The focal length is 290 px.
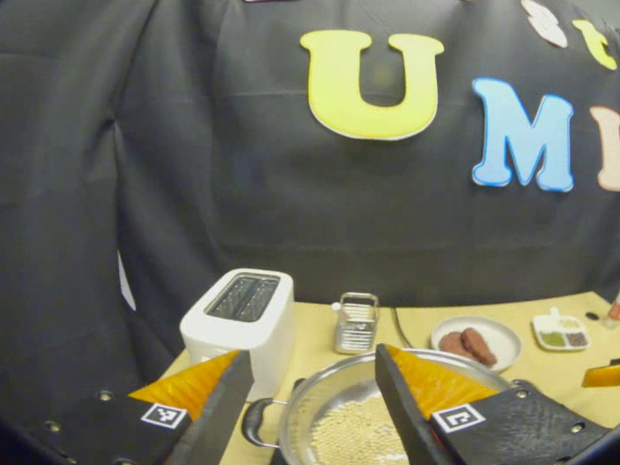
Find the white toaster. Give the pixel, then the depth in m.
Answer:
(239, 318), 0.392 m

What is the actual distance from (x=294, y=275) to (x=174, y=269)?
36.4 centimetres

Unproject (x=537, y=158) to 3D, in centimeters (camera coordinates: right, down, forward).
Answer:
(64.7, -22.7, 57.7)

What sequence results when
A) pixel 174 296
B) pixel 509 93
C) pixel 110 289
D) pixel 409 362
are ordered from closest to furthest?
1. pixel 409 362
2. pixel 509 93
3. pixel 110 289
4. pixel 174 296

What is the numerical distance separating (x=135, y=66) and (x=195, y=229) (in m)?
0.64

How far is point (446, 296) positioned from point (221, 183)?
713mm

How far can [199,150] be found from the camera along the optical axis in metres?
0.67

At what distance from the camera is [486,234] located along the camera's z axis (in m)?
0.66

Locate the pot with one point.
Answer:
(362, 428)

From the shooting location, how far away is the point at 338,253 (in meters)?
0.71

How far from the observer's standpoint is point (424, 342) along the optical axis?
564 mm

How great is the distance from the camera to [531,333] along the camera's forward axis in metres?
0.53

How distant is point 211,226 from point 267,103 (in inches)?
15.46

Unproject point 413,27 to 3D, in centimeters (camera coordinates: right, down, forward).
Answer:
(27.3, -61.1, 51.3)

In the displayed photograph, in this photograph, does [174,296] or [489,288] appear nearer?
[489,288]

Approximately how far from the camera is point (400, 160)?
627 millimetres

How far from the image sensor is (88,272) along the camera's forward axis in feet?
1.94

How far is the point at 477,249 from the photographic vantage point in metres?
0.67

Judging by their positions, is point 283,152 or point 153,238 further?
point 153,238
